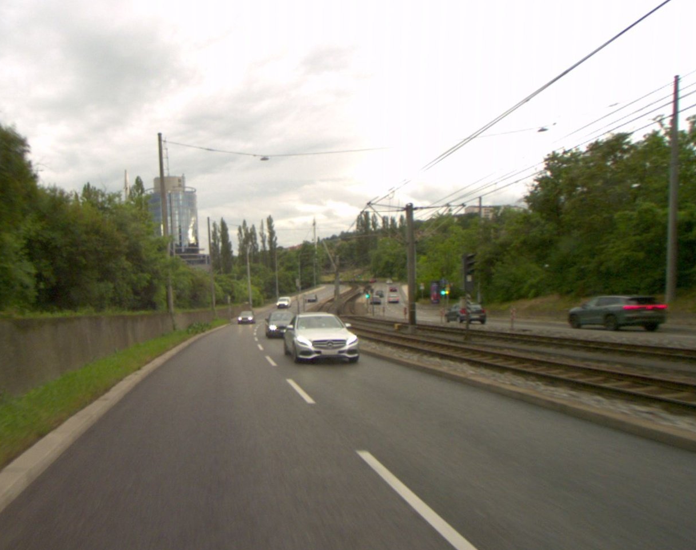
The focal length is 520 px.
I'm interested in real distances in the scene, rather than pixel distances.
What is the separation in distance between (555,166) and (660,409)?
41476 mm

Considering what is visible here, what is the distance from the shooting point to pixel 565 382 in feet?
36.2

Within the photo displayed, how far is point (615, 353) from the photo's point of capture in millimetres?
16328

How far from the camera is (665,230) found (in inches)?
1344

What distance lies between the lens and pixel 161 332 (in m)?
24.2

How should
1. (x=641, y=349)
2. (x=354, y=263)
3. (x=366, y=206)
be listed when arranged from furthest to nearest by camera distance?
(x=354, y=263)
(x=366, y=206)
(x=641, y=349)

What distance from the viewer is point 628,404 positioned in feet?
31.3

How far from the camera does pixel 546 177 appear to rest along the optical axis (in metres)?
48.9

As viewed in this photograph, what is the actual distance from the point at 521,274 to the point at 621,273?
1446 centimetres

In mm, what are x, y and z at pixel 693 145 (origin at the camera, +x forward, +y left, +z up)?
(50905, -25152, 9719)

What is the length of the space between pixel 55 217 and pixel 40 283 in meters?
2.02

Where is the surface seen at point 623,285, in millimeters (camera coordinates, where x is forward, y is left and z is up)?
(37598, -15510, -879)

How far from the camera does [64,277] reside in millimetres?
15550

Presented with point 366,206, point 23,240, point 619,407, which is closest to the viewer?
point 619,407

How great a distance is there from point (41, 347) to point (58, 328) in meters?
1.29

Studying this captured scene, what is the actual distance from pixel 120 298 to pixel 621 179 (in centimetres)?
3350

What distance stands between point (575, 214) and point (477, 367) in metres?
35.7

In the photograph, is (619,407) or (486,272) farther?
(486,272)

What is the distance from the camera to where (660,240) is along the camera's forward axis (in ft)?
113

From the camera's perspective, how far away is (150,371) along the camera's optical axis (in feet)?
40.8

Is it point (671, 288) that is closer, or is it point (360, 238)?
point (360, 238)

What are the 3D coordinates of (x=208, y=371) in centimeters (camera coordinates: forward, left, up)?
(1349, 382, -259)

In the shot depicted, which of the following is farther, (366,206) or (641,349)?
(366,206)
